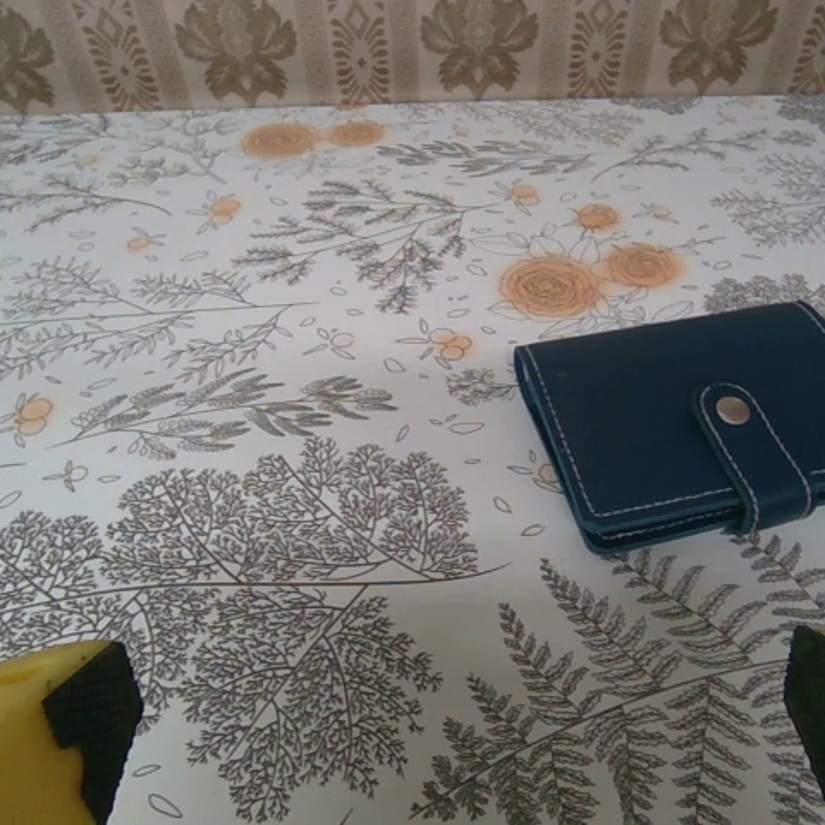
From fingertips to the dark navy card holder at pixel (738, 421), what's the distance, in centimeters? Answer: Approximately 13.3 centimeters
